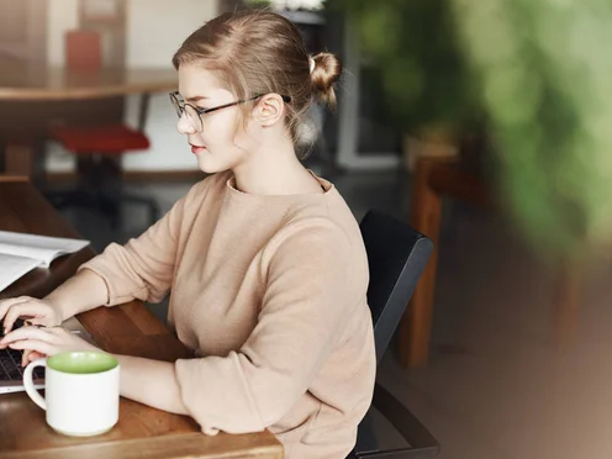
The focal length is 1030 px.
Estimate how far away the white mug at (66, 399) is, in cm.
104.3
